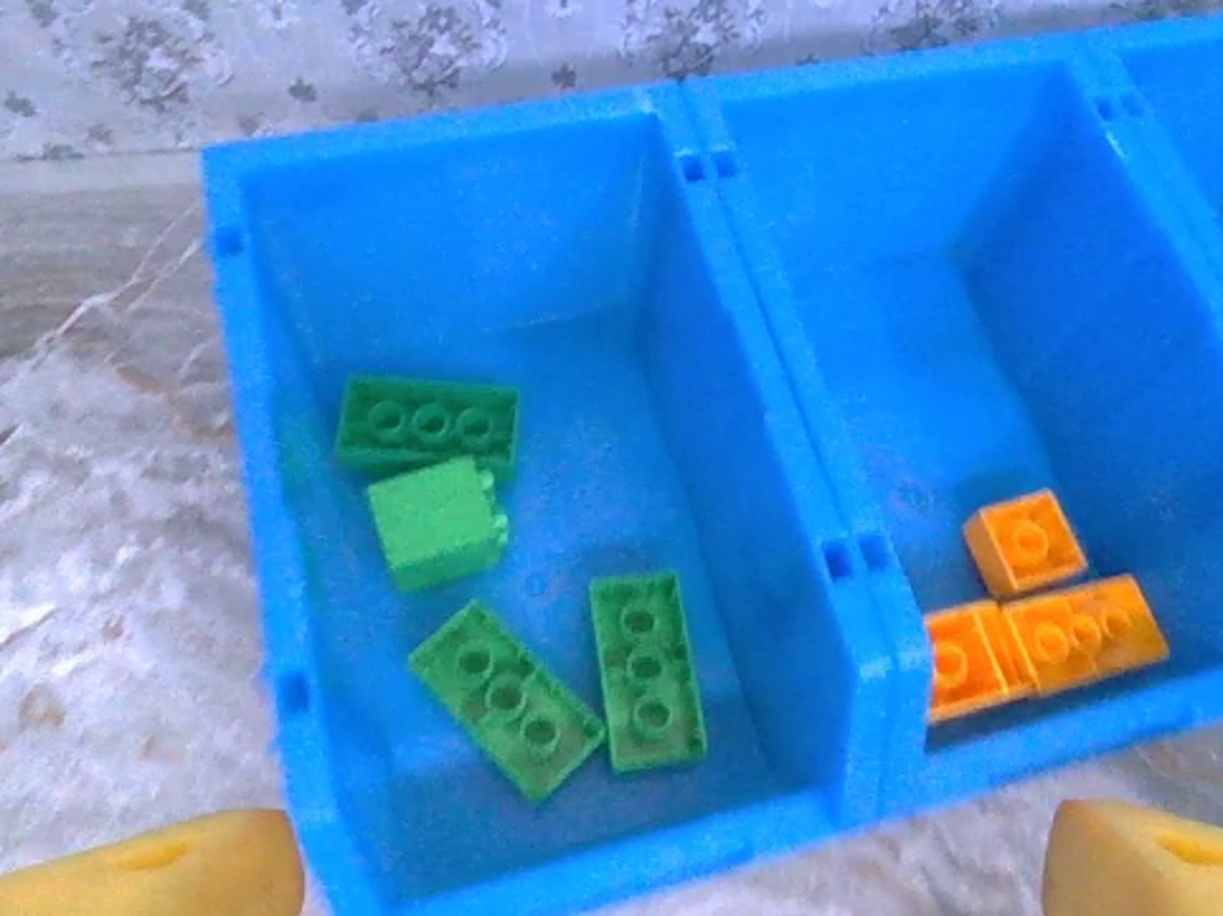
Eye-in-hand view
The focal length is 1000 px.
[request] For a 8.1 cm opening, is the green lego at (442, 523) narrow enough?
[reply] yes
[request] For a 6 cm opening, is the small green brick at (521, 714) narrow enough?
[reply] yes
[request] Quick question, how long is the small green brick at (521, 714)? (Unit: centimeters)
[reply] roughly 6.5 cm
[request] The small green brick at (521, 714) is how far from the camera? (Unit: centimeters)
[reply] roughly 33.1 cm
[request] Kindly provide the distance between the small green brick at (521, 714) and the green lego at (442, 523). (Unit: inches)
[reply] roughly 2.7 in
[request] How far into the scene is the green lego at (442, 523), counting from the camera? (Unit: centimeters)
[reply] roughly 34.0 cm
